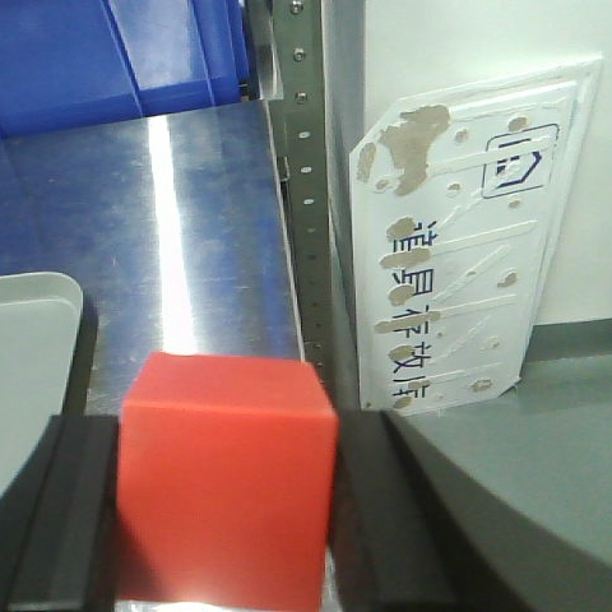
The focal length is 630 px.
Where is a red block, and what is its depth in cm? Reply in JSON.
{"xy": [228, 436], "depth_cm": 9.6}
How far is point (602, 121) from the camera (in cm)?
81.3
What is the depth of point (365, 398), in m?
1.128
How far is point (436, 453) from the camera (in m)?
0.094
